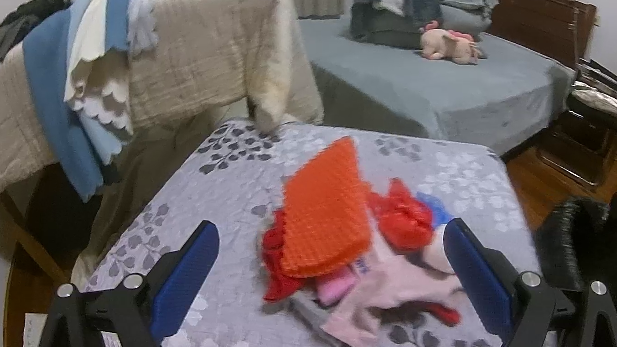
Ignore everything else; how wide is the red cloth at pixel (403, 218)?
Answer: Something like 53 mm.
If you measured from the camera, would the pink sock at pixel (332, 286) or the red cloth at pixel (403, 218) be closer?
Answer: The nearer one is the pink sock.
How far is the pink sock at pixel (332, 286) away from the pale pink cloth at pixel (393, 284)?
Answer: Around 56 mm, point to point.
